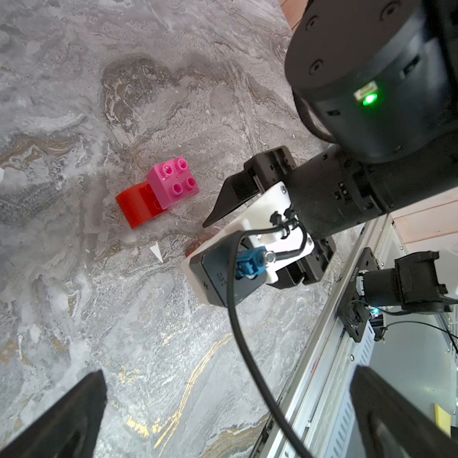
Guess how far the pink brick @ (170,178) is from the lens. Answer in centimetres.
22
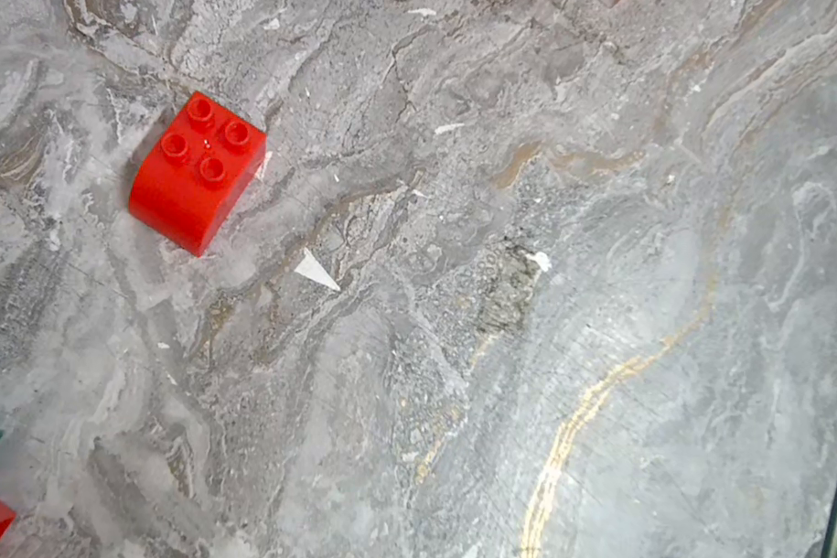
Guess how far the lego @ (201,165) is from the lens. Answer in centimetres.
22
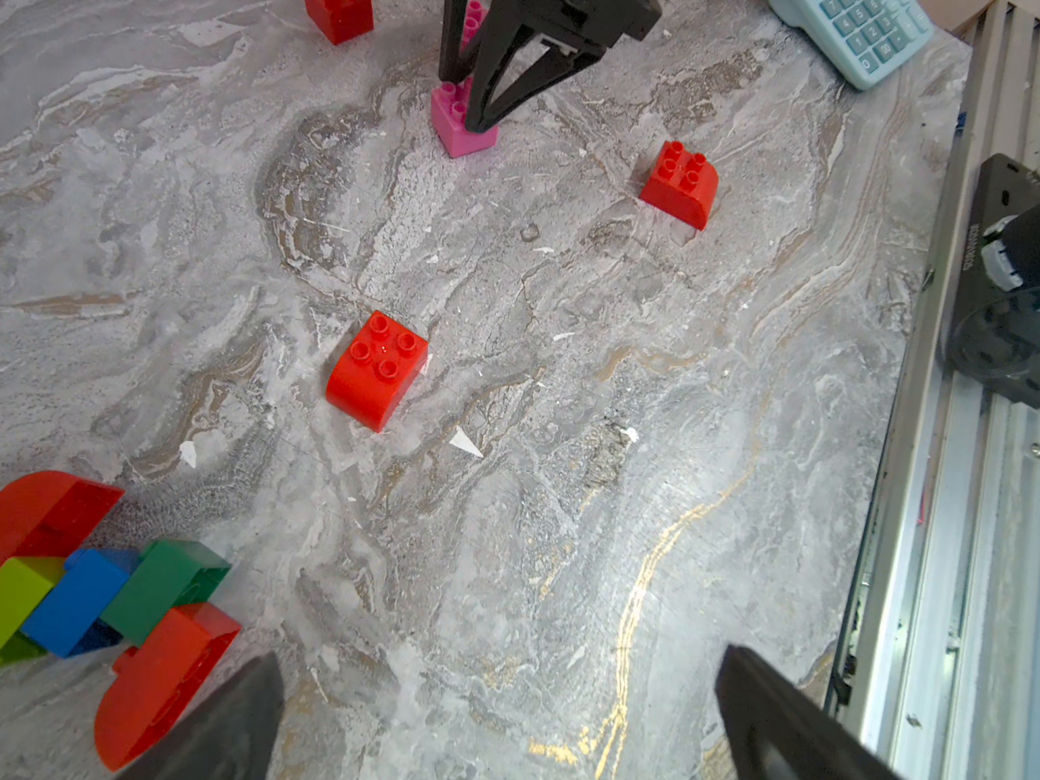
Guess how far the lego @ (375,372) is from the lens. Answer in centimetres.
22
